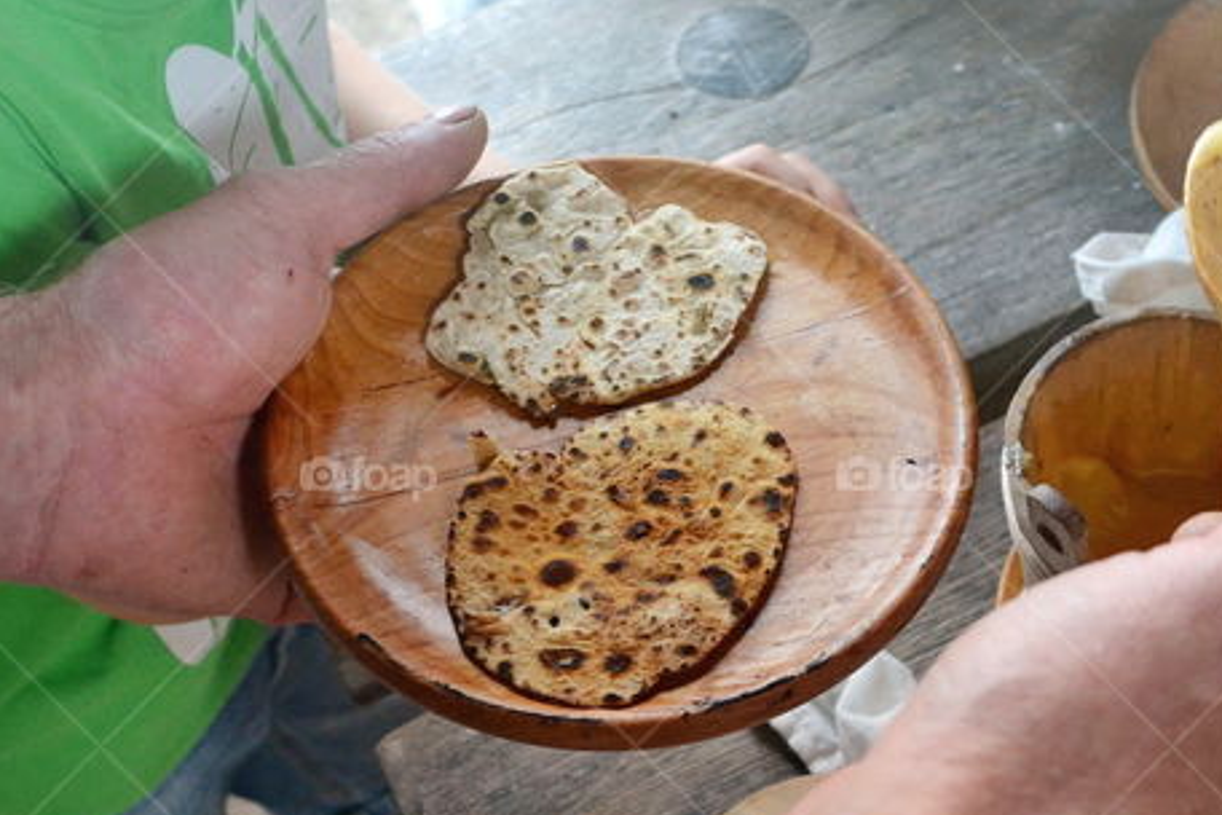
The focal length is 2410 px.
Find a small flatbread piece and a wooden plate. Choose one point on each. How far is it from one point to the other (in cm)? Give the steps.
Small flatbread piece: pixel (623, 550), depth ≈ 75.1 cm
Wooden plate: pixel (786, 368), depth ≈ 79.9 cm
Offset across the image ≈ 7.8 cm
Depth offset = 79.9 − 75.1 = 4.8 cm
Straight-line distance = √(offset across the image² + depth offset²) = √(7.8² + 4.8²) = 9.2 cm
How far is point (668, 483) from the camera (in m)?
0.767
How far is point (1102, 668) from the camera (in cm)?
65.8
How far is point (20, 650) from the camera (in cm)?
84.3
